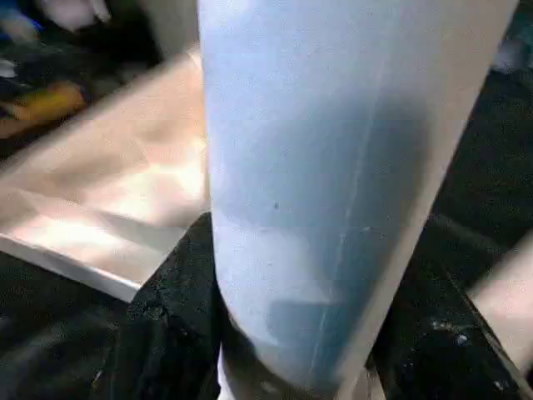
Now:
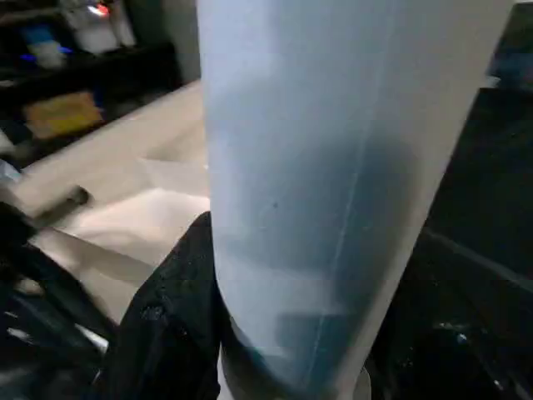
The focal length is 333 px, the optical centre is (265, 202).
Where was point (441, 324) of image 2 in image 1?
on the gripper
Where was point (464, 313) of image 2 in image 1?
on the gripper
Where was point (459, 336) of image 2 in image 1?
on the gripper
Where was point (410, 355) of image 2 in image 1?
on the gripper
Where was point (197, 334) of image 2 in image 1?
on the gripper
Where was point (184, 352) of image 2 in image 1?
on the gripper
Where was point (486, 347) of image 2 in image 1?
on the gripper
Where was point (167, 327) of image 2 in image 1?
on the gripper
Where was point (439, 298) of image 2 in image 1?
on the gripper
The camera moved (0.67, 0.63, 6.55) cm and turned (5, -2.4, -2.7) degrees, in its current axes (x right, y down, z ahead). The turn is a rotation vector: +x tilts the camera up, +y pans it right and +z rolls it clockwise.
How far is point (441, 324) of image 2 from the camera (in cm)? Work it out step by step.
In image 1: it moves with the camera, so can't triangulate
Depth by eye ≈ 6.2 cm
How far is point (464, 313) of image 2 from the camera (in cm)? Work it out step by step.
In image 1: it moves with the camera, so can't triangulate
Depth by eye ≈ 6.2 cm
